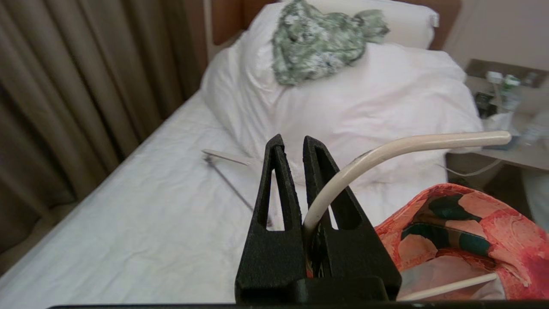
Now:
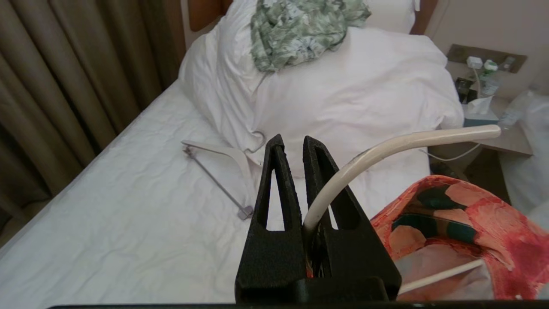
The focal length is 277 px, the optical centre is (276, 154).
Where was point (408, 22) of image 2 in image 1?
[426, 38]
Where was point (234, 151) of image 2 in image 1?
[253, 161]
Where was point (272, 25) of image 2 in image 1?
[292, 41]
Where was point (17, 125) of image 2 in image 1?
[51, 132]
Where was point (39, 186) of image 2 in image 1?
[66, 188]
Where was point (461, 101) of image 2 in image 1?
[481, 116]
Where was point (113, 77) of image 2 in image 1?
[138, 87]
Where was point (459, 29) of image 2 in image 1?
[478, 44]
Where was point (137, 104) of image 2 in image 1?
[160, 115]
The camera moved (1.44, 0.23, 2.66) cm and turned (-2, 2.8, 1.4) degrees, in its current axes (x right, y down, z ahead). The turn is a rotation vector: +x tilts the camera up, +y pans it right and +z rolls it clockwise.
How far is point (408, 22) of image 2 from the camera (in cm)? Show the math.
Same point in image 1: (426, 38)
Lens distortion: small
With the camera's turn undone = (426, 38) rotated by (2, -2.8, -1.4) degrees = (408, 26)
Parallax in y = 26 - 22 = 4 px, too small to triangulate
Estimated depth ≈ 122.1 cm
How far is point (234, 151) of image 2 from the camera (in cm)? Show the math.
Same point in image 1: (253, 161)
Lens distortion: small
With the camera's turn undone = (253, 161) rotated by (2, -2.8, -1.4) degrees = (239, 152)
Parallax in x = 239 - 234 = 5 px, too small to triangulate
Estimated depth ≈ 97.9 cm
